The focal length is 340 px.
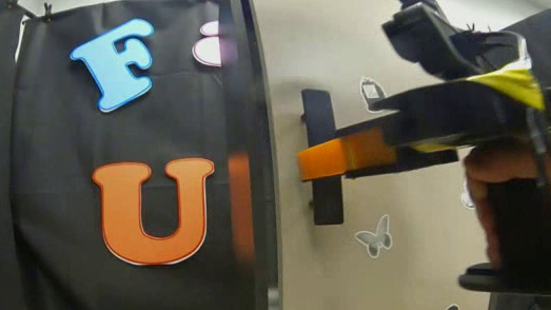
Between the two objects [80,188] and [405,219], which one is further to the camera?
[80,188]

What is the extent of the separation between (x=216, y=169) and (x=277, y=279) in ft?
1.88

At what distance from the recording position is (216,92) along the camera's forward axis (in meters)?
0.92

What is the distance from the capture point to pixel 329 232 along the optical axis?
1.083ft

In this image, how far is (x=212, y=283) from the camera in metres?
0.77

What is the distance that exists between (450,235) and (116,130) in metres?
0.80

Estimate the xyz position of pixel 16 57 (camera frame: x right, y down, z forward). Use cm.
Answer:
(-74.8, -41.5, 79.0)

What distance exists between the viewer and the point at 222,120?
896mm

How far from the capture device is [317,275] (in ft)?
1.04

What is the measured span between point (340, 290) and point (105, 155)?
2.349 feet

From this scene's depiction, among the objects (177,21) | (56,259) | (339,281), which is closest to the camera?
(339,281)

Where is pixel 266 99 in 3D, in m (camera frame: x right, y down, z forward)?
(-0.008, -0.064, 0.337)

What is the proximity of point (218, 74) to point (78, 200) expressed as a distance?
546 mm

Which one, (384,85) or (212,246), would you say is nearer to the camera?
(384,85)

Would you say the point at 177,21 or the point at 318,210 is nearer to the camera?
the point at 318,210

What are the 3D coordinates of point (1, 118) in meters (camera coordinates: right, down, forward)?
(-0.686, -0.165, 0.671)

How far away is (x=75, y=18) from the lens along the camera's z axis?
34.96 inches

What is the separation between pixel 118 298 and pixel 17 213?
0.39 meters

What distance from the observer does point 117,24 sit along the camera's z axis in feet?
2.99

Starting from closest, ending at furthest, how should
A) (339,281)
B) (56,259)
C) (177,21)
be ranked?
(339,281) < (56,259) < (177,21)

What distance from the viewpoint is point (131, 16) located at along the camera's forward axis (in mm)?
931

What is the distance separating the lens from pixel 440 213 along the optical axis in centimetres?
39.1

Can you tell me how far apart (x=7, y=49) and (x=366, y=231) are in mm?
1028
